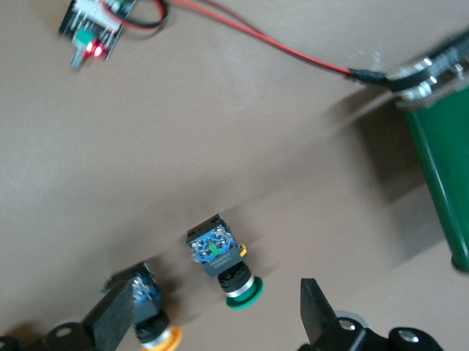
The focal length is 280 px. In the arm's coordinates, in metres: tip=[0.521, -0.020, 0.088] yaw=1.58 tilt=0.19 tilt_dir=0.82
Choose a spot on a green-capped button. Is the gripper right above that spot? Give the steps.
Green-capped button: at (223, 263)
Where the gripper would land: (211, 236)
Offset right in the picture ≈ 0.009 m
Offset up in the picture ≈ -0.024 m
Picture right, in the arm's axes = (cos(yaw), sin(yaw)) = (cos(1.58), sin(1.58)) = (-0.009, 1.000)
Picture up, in the arm's axes = (-sin(yaw), cos(yaw)) = (-1.000, -0.009)
Move = offset right × picture right + offset up × picture up = 0.009 × (-0.009, 1.000) + (-0.024) × (-1.000, -0.009) = (0.024, 0.009) m
New position = tip + move = (0.521, -0.020) + (0.024, 0.009) = (0.545, -0.011) m
Distance to move = √(0.024² + 0.009²) = 0.026 m
Lined up (within 0.02 m)? 0.026 ≥ 0.02, so no
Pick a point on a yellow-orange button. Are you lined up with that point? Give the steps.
Yellow-orange button: at (154, 322)
Where the gripper would land: (211, 236)
Offset right in the picture ≈ -0.053 m
Offset up in the picture ≈ -0.078 m
Picture right, in the arm's axes = (cos(yaw), sin(yaw)) = (cos(1.58), sin(1.58)) = (-0.009, 1.000)
Picture up, in the arm's axes = (-sin(yaw), cos(yaw)) = (-1.000, -0.009)
Move = offset right × picture right + offset up × picture up = -0.053 × (-0.009, 1.000) + (-0.078) × (-1.000, -0.009) = (0.078, -0.052) m
New position = tip + move = (0.521, -0.020) + (0.078, -0.052) = (0.599, -0.072) m
Distance to move = √(0.078² + (-0.052)²) = 0.094 m
Lined up (within 0.02 m)? 0.094 ≥ 0.02, so no
